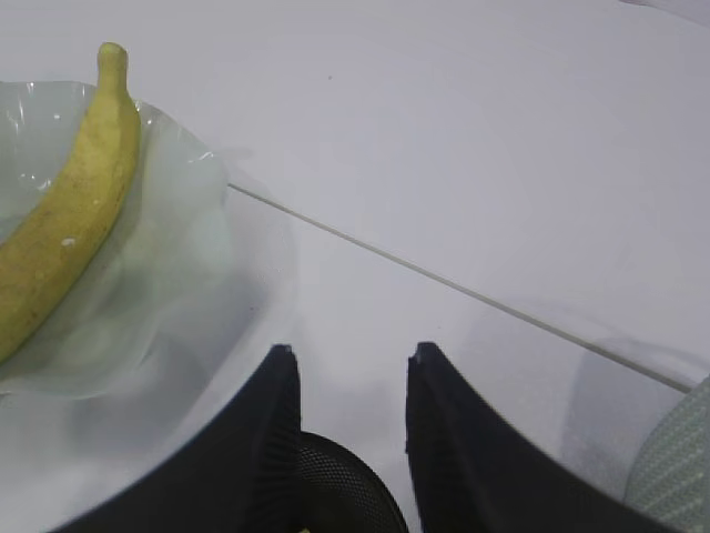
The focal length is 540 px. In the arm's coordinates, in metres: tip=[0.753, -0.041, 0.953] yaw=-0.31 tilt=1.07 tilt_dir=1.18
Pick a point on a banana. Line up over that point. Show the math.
Banana: at (67, 200)
Spot straight below the gripper: (309, 466)
Offset right in the image: about -0.138 m
Offset up in the image: about 0.158 m
Image right, in the arm's axes = (cos(yaw), sin(yaw)) = (cos(-0.31), sin(-0.31)) = (0.952, -0.305)
Image up, in the arm's axes = (-sin(yaw), cos(yaw)) = (0.305, 0.952)
Move = offset right * image right + offset up * image up = -0.138 * (0.952, -0.305) + 0.158 * (0.305, 0.952) = (-0.083, 0.193) m
Target = tip + move = (0.753, -0.041) + (-0.083, 0.193) = (0.670, 0.152) m
Length of the move = sqrt((-0.083)^2 + 0.193^2) = 0.210 m
Lined up before moving (within 0.02 m)? 0.210 >= 0.02, so no
